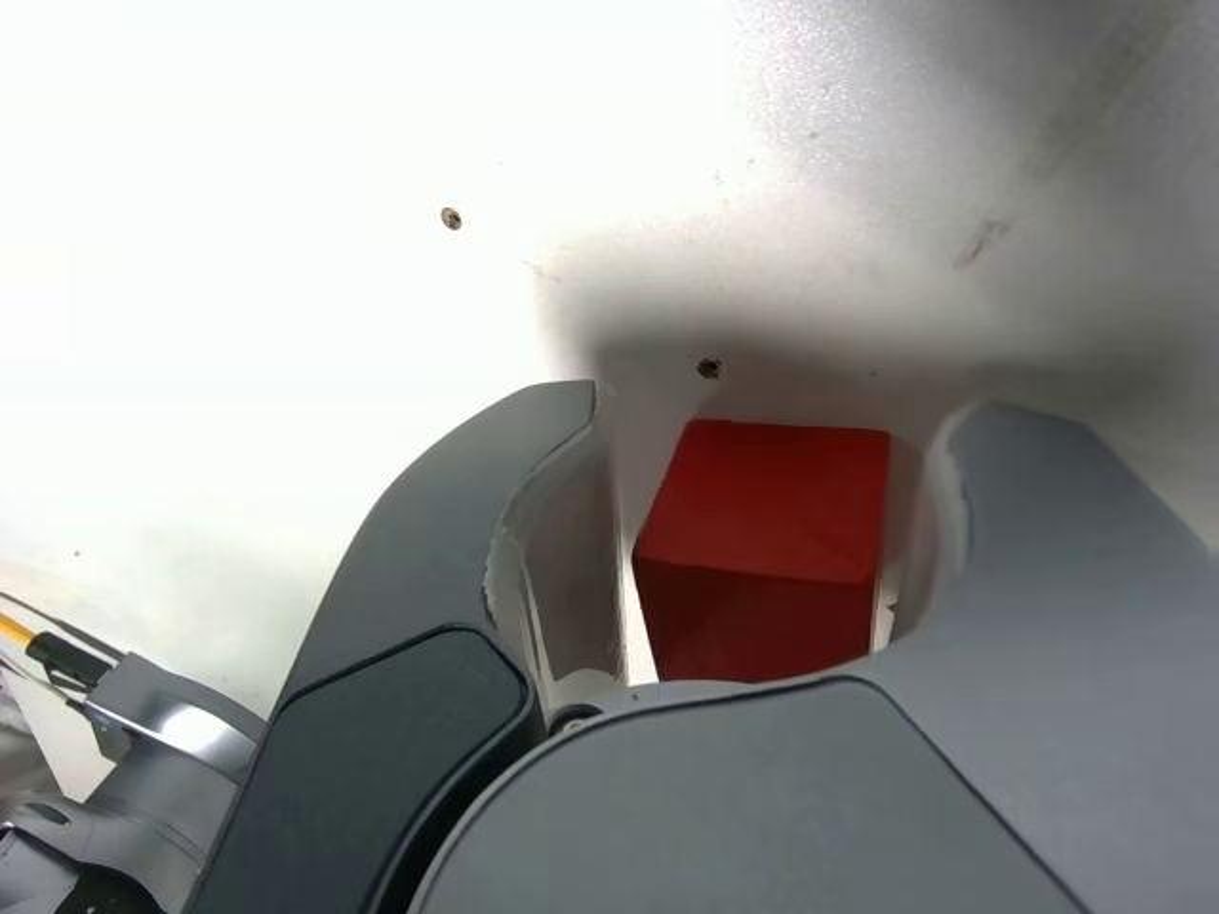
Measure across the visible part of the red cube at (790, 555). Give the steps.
Real span ≈ 3.9 cm
Edge pixels: (637, 546), (881, 561)
Span in pixels = sqrt((881 - 637)^2 + (561 - 546)^2) = 244 px
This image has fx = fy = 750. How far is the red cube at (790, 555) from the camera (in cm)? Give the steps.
Depth = focal length * real span / span in pixels = 750 * 3.9 / 244 = 12.0 cm
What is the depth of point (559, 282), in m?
0.15
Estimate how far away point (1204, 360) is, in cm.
11.5
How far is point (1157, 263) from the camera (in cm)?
10.9
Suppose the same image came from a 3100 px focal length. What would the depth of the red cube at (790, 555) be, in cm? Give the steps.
Depth = focal length * real span / span in pixels = 3100 * 3.9 / 244 = 49.5 cm
